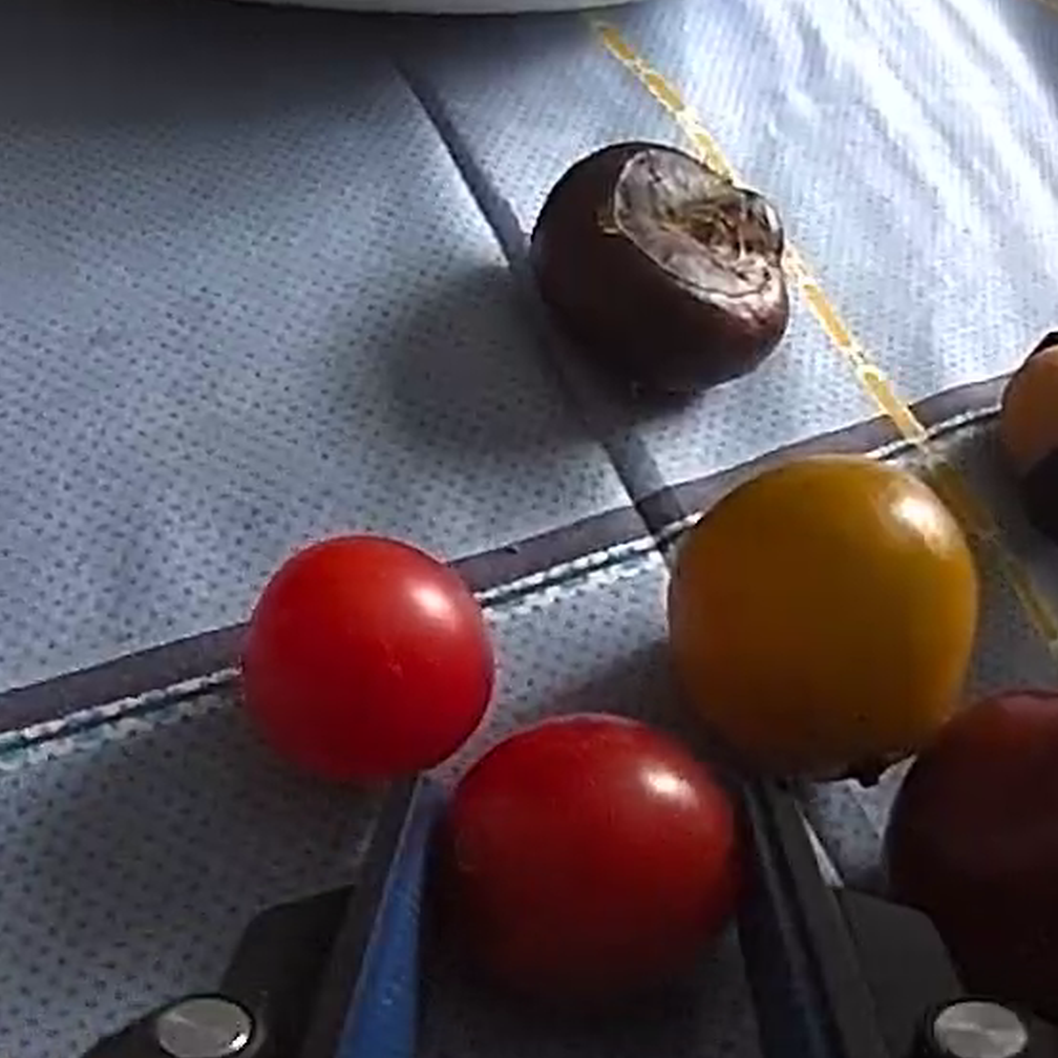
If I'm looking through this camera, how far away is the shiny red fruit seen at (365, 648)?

about 116 mm

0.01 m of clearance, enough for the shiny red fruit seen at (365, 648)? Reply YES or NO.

NO

